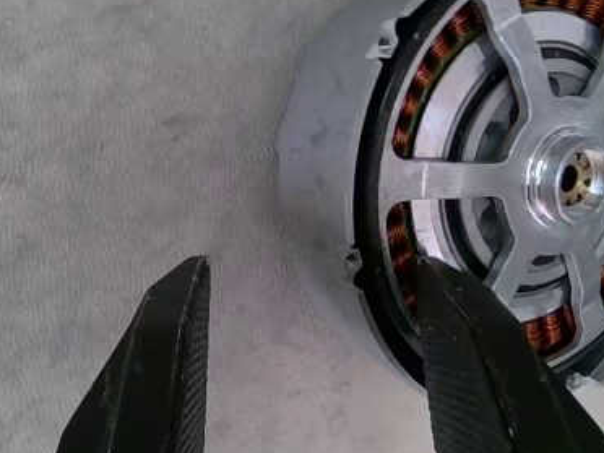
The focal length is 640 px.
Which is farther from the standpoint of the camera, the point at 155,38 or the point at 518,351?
the point at 155,38

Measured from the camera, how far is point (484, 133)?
0.384ft

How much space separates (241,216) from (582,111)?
0.217ft

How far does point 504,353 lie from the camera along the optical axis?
0.078 metres

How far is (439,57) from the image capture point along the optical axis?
4.48 inches

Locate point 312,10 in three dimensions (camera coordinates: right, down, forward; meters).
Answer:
(0.002, -0.041, 0.120)

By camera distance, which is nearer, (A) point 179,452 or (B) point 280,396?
(A) point 179,452

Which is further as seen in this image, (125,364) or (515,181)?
(515,181)

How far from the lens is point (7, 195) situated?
98 millimetres

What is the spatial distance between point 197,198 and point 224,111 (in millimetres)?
17

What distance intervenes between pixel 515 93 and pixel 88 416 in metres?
0.090

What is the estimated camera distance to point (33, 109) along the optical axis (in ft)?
0.319

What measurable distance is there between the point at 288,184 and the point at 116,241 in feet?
0.110

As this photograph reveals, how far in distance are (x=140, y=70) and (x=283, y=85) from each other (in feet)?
0.092

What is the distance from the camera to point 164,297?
0.270ft

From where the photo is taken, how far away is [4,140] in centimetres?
9.6

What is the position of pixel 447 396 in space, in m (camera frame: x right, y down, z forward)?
(0.019, 0.022, 0.087)

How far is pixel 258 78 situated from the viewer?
11.7cm

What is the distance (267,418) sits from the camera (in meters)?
0.133

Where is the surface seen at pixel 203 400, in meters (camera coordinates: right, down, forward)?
(-0.013, 0.023, 0.086)

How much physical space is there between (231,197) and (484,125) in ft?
0.156
